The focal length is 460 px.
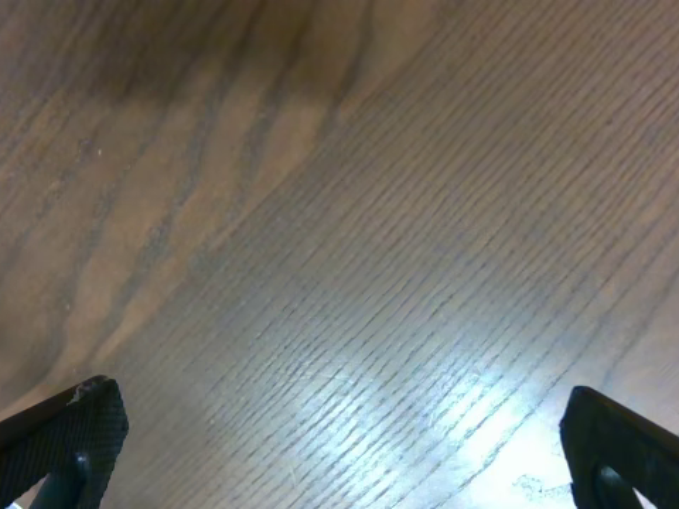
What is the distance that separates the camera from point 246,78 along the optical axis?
0.182 meters

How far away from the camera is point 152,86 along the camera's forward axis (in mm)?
182

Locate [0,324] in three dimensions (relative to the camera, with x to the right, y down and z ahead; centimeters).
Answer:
(-15.1, 3.1, 20.2)

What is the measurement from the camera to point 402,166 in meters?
0.190

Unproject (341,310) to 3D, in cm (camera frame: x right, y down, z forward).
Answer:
(0.1, 2.5, 20.2)

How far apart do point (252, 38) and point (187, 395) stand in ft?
0.514

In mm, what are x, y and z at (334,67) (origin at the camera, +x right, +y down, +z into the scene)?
(-2, -74, 182)

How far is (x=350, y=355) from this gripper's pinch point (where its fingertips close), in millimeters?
112

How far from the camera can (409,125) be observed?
0.187 m

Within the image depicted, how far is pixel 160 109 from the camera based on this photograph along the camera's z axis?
18.4cm

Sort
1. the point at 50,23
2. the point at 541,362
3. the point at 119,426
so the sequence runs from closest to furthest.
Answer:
the point at 119,426 → the point at 50,23 → the point at 541,362

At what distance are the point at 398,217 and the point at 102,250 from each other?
0.127m

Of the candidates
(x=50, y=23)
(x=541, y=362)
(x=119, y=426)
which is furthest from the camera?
(x=541, y=362)

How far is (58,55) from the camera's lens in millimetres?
179

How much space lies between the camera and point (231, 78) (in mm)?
182

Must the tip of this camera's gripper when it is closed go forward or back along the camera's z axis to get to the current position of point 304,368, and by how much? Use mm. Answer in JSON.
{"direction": "forward", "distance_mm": 113}

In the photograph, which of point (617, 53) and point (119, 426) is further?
point (617, 53)

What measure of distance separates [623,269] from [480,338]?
0.069 m

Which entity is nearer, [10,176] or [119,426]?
[119,426]

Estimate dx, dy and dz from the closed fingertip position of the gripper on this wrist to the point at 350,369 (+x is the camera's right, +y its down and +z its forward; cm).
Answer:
(0.6, 1.8, 11.3)

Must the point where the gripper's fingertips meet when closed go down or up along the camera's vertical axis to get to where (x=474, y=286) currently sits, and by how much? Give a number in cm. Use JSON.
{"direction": "up", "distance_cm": 2.1}

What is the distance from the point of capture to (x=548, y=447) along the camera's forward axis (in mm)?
218

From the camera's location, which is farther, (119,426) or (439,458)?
(439,458)

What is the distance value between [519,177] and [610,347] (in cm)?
9.0

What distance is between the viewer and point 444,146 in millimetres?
189

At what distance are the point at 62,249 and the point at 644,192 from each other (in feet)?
0.818

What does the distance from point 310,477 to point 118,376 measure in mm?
101
